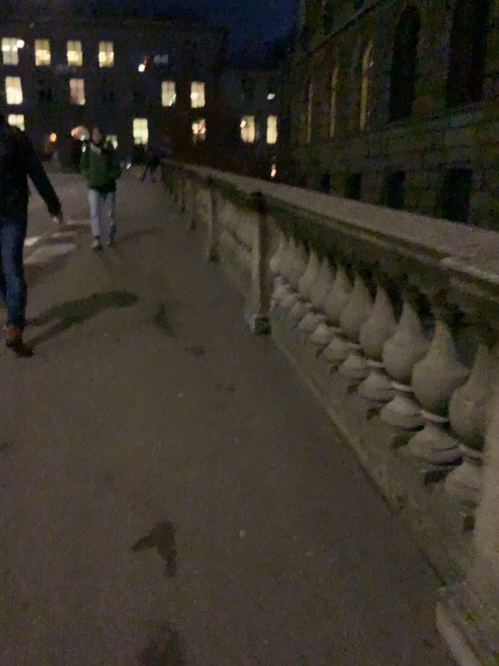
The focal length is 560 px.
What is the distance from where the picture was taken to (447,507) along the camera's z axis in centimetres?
177

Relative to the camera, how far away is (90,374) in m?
3.57

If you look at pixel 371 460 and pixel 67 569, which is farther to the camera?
pixel 371 460

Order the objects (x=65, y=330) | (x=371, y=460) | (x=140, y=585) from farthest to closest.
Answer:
(x=65, y=330)
(x=371, y=460)
(x=140, y=585)

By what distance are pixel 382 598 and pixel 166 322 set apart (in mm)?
3245

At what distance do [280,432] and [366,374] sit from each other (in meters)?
0.52

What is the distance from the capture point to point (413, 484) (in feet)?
6.49

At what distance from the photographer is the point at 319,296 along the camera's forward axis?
3125mm

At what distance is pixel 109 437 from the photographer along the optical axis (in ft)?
9.12

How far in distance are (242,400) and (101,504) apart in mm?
1084

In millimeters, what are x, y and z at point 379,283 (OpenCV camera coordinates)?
(561, -180, 2387)

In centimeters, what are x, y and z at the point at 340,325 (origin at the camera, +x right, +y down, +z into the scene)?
(47, 0, 283)

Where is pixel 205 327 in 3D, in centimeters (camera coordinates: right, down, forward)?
(-34, 2, 442)

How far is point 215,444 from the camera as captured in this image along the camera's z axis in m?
2.67

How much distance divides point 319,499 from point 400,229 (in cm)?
109

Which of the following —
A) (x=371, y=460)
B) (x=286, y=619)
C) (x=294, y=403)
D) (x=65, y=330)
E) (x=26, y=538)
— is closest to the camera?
(x=286, y=619)

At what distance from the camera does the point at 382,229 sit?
1.98 m

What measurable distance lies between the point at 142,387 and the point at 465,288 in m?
2.37

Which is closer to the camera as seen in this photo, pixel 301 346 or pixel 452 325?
pixel 452 325

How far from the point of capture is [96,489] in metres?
2.34

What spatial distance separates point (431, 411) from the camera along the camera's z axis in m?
1.90

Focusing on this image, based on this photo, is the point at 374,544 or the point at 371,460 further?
the point at 371,460

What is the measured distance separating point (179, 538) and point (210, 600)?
32 cm
